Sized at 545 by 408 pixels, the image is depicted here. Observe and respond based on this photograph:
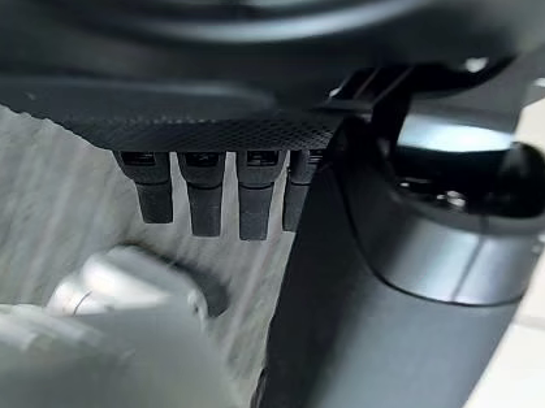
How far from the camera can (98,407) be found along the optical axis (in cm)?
8.4

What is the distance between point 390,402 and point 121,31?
7.2cm

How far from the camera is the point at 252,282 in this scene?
2.017 feet

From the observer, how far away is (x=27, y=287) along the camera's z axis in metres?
0.525

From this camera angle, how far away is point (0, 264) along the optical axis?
51.6cm

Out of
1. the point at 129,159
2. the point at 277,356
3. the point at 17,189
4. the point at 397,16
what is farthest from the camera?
the point at 17,189

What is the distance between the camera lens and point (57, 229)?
537 mm

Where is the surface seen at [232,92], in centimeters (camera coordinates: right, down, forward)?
(-0.6, -1.7, 6.2)

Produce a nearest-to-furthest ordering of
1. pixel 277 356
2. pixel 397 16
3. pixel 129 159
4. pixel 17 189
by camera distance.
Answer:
pixel 397 16, pixel 277 356, pixel 129 159, pixel 17 189

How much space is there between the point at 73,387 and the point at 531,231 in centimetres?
9.2

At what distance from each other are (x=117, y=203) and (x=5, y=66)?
0.539 meters

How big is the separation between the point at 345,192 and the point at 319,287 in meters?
0.017

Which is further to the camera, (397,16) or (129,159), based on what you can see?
(129,159)

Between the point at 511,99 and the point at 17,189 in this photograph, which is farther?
the point at 17,189

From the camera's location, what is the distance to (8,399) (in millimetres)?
71

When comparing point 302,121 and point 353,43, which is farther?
point 302,121

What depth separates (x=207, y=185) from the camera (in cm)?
16.0

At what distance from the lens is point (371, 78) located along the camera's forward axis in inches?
2.48

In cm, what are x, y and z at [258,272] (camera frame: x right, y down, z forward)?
(-2.3, 10.9, 61.7)

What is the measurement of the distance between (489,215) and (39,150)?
1.970 feet

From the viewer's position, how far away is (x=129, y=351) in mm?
111

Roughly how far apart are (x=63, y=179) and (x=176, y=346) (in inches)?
19.25

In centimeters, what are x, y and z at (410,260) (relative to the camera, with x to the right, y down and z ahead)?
(1.9, 0.8, 5.6)
